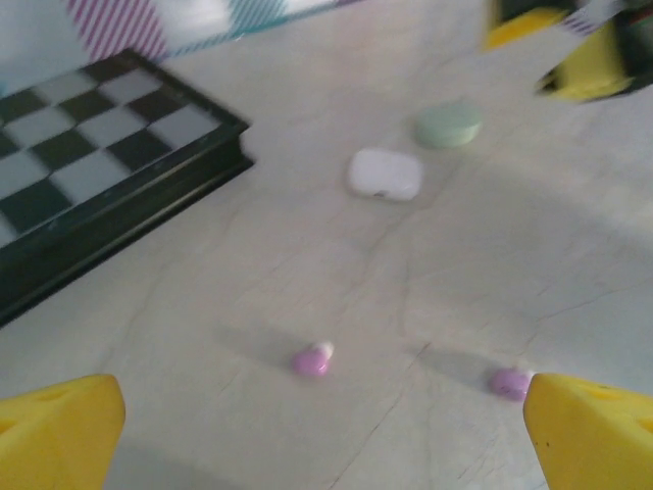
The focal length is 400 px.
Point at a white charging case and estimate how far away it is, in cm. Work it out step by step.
Location: (385, 175)
Endpoints: (348, 168), (423, 179)
Size in pixels = sqrt((423 - 348)^2 + (179 - 168)^2) = 76 px
True size ≈ 6.1 cm
Depth = focal length * true size / size in pixels = 400 * 6.1 / 76 = 32.1 cm
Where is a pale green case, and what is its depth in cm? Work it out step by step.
Location: (449, 126)
Endpoints: (414, 134), (480, 117)
Size in pixels = sqrt((480 - 414)^2 + (134 - 117)^2) = 68 px
True size ≈ 6.1 cm
Depth = focal length * true size / size in pixels = 400 * 6.1 / 68 = 35.9 cm
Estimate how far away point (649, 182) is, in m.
0.352
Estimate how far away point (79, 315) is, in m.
0.261
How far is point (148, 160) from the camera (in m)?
0.293
